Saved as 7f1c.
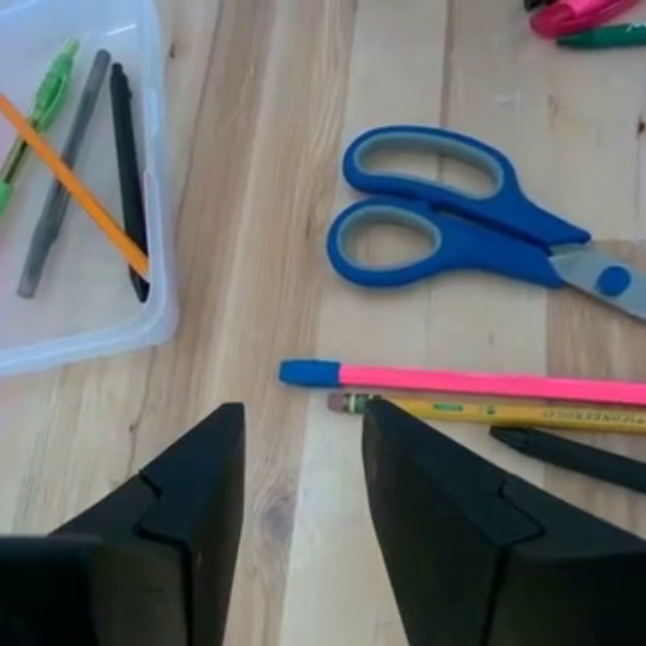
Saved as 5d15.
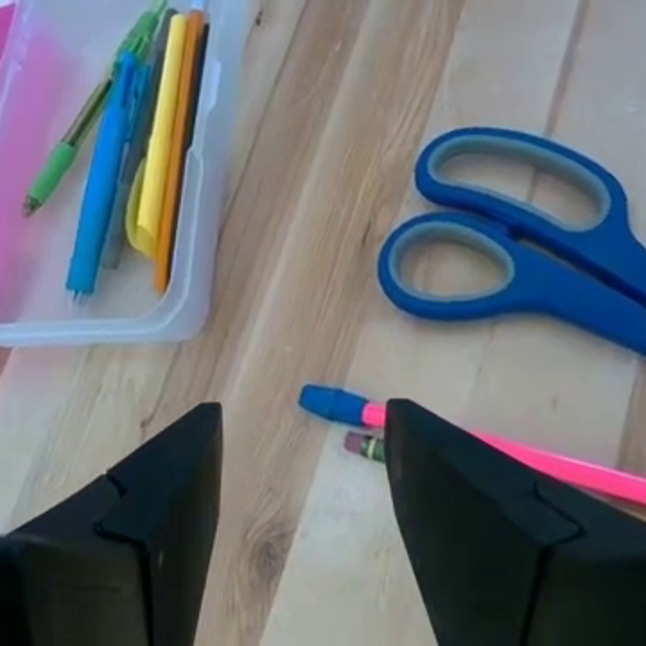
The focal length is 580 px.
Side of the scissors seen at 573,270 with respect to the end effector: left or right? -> Right, I think.
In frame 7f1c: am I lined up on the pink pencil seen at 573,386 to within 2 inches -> no
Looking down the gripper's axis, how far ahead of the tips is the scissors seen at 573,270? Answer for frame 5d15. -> About 3.4 inches, forward only.
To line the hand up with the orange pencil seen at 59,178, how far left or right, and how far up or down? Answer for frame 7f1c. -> Move 4.4 inches to the left and 1.0 inches up to align with the orange pencil seen at 59,178.
